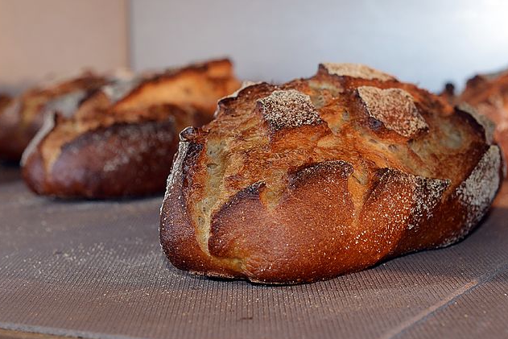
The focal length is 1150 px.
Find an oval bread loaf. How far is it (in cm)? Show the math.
Location: (326, 177)
Edges: (162, 206), (497, 148)
Span in pixels = sqrt((497 - 162)^2 + (206 - 148)^2) = 340 px
Physical span ≈ 25.0 cm
Distance from the camera = focal length * physical span / span in pixels = 1150 * 25.0 / 340 = 84.6 cm
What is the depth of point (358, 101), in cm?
89.4
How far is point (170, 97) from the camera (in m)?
1.223
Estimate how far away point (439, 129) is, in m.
0.931
